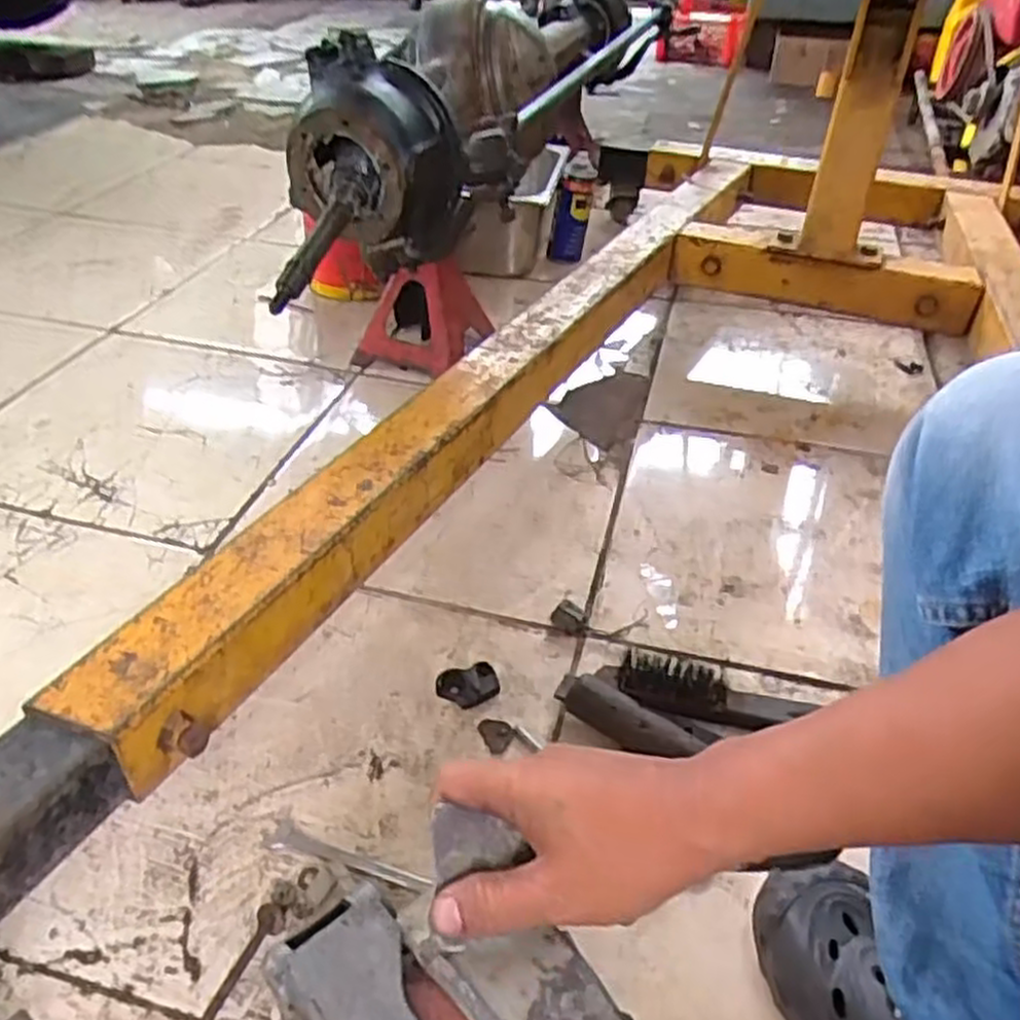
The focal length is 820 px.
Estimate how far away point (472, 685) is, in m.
0.75
